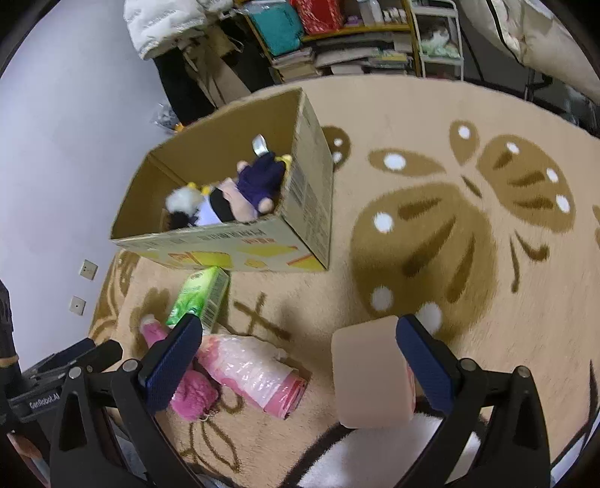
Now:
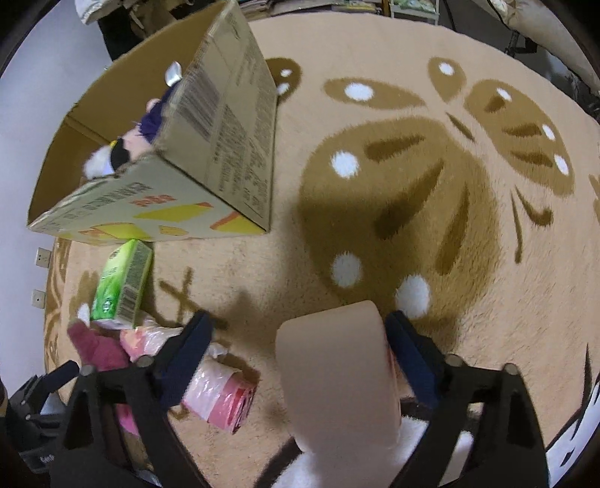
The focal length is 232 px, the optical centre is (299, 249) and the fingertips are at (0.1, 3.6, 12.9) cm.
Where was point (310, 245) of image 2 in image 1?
[356, 280]
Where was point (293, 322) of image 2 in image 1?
[343, 330]
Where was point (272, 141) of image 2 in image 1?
[330, 202]
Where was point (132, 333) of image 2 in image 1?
[207, 338]
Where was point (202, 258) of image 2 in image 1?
[274, 286]
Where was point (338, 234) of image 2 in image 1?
[376, 273]
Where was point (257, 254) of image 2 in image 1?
[317, 285]
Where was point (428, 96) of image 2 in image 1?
[447, 162]
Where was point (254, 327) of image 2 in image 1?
[311, 338]
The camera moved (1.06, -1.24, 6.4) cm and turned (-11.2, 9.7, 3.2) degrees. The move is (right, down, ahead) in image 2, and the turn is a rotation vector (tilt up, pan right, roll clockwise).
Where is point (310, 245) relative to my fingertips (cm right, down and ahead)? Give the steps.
Same point in image 1: (356, 280)
Lens distortion: too large to triangulate
Estimated depth: about 15.3 cm
Right of the camera = (x - centre x) * depth / focal length = (310 - 299) * 15.3 / 232 = 0.7 cm
Down from the camera = (y - centre y) * depth / focal length = (245 - 249) * 15.3 / 232 = -0.3 cm
Offset = (right, down, depth) - fingertips = (0.7, -0.3, 15.3) - (0.1, 3.6, 12.9) = (0.6, -3.9, 2.4) cm
Between the fingers? no
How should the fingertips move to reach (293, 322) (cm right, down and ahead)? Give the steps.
Same point in image 1: (343, 330)
Lens distortion: small
Without the rotation = (343, 330) rotated by (11.2, -9.7, -3.2) degrees = (305, 279)
Parallax in y = 279 - 322 = -43 px
Pixels from centre = 279 - 249 = 30 px
Depth = (focal length * move down - pixels from centre * move ahead) / parallax = (232 * (-1.24) - 30 * 6.4) / (-43) = (-287.68 - 192) / (-43) = -479.68 / (-43) = 11.2 cm
Right of the camera: about -0.3 cm
Down from the camera: about 3.7 cm
Offset = (right, down, depth) - fingertips = (-0.3, 3.7, 11.2) - (0.1, 3.6, 12.9) = (-0.4, 0.1, -1.7) cm
Between the fingers? yes
